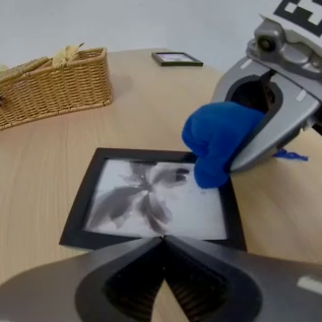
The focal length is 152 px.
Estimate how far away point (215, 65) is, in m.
0.93
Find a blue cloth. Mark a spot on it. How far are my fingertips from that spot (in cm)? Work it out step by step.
Where the fingertips would meet: at (167, 235), depth ≈ 11.0 cm
Blue cloth: at (220, 138), depth ≈ 11.3 cm
Ahead = object depth − fingertip depth = 11.3 − 11.0 = 0.3 cm
Right of the fingertips ≈ 4.1 cm
Down from the fingertips ≈ -7.4 cm
Distance = √(ahead² + right² + down²) = √(0.3² + 4.1² + (-7.4)²) = 8.5 cm
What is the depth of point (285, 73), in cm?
9.9
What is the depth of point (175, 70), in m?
0.43
